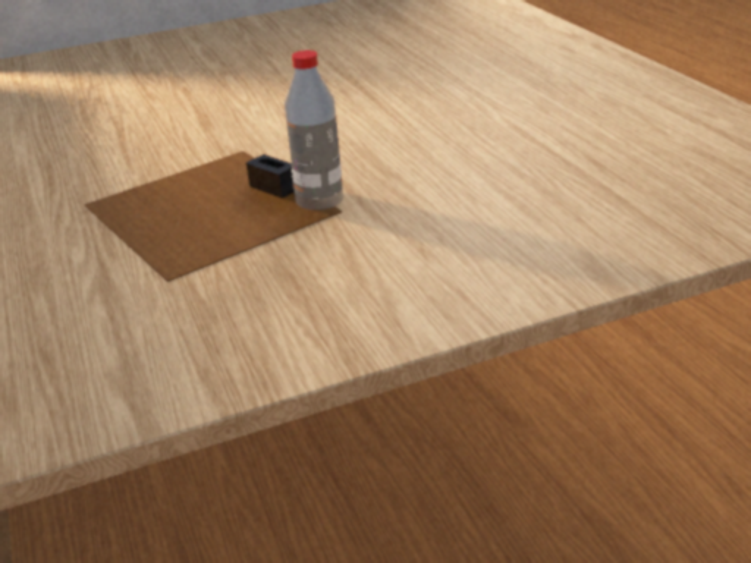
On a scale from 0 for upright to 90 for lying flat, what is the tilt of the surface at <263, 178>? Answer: Approximately 1°
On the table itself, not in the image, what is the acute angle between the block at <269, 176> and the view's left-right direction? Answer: Approximately 41°
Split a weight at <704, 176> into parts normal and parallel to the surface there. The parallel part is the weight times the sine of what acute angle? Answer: Approximately 0°
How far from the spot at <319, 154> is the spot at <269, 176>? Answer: Approximately 4 inches
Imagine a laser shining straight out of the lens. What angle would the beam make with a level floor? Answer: Approximately 32°
